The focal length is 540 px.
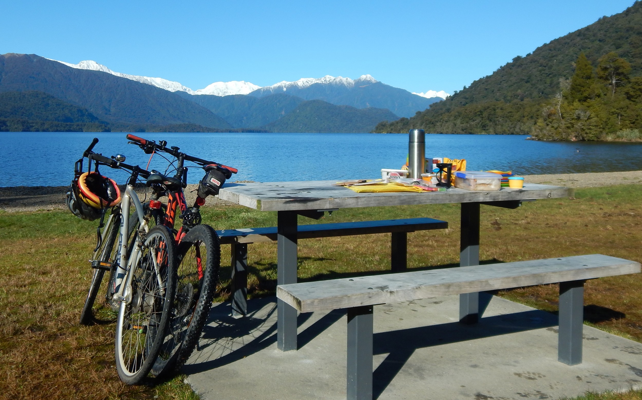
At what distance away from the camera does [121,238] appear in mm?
3635

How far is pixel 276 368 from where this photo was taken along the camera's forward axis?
11.8 feet

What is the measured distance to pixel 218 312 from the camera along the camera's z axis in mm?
4848

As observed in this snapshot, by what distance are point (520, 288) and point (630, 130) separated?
77531mm

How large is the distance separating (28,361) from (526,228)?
28.0 feet

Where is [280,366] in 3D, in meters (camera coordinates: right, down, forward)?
(-0.27, 1.11, 3.63)

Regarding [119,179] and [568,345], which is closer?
[568,345]

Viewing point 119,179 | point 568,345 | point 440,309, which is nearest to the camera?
point 568,345

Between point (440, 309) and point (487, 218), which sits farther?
point (487, 218)

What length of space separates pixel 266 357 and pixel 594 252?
577cm

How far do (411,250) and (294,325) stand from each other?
4353 millimetres

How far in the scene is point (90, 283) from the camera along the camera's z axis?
568 centimetres

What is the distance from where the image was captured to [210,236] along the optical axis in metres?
3.24

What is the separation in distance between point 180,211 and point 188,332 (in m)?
1.05

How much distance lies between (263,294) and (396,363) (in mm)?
2142

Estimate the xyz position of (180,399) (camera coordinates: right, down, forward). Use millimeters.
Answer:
(-804, 1144, 3104)

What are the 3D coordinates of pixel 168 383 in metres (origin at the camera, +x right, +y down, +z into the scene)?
(-0.94, 1.13, 3.34)

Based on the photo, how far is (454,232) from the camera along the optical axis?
31.7ft

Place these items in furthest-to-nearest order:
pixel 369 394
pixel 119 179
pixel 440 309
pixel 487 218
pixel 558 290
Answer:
pixel 119 179 > pixel 487 218 > pixel 558 290 > pixel 440 309 > pixel 369 394

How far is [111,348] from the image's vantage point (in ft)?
12.9

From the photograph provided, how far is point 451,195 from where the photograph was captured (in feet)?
12.5

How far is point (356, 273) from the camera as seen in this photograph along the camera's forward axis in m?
6.47

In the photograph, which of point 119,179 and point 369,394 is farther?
point 119,179
